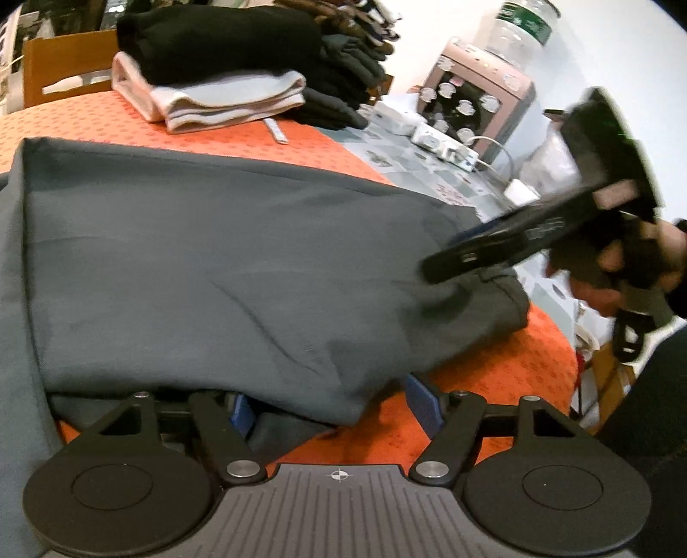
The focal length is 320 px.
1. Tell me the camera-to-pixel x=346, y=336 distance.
18.1 cm
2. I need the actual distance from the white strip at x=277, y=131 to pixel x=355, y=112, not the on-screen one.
23.6 cm
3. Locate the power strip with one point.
x=442, y=146
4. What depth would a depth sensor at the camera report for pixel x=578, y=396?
73.4 cm
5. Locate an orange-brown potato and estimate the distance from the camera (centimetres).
not found
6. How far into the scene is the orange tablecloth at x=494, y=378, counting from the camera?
25.3 cm
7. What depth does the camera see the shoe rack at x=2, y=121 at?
no shoe rack visible
